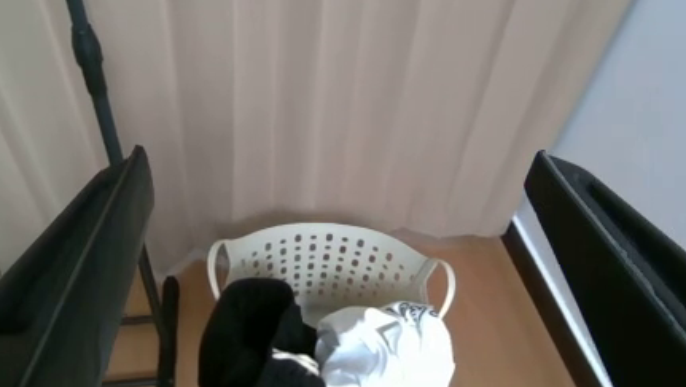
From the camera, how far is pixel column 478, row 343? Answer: From the lens, pixel column 478, row 343 is about 1371 millimeters away.
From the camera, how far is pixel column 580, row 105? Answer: From the lens, pixel column 580, row 105 is about 1252 millimeters away.
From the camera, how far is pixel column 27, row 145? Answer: From the lens, pixel column 27, row 145 is about 991 millimeters away.
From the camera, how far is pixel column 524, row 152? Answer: From the lens, pixel column 524, row 152 is about 1353 millimeters away.
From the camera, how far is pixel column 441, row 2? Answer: From the lens, pixel column 441, row 2 is about 987 millimeters away.
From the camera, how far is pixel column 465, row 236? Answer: From the lens, pixel column 465, row 236 is about 1604 millimeters away.
